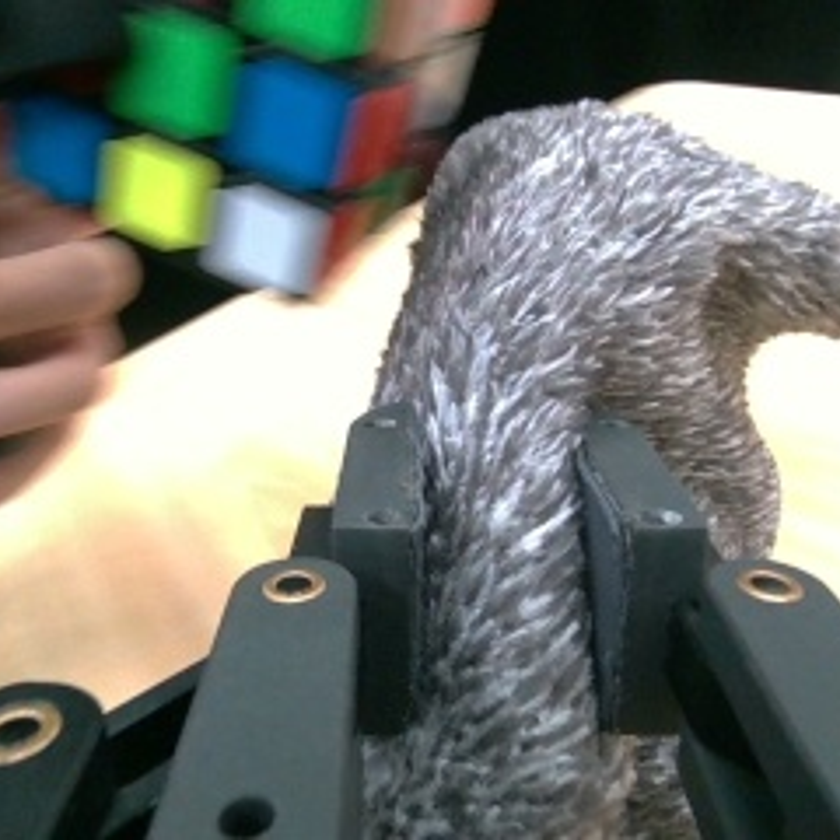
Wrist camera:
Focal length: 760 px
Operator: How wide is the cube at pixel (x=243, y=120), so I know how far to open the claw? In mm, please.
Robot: 16 mm.
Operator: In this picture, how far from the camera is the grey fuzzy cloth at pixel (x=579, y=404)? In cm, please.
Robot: 9.3 cm.
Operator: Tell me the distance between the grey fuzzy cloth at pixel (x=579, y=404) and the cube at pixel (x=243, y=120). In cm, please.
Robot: 6.1 cm.
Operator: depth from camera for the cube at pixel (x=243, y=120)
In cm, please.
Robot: 10.7 cm.
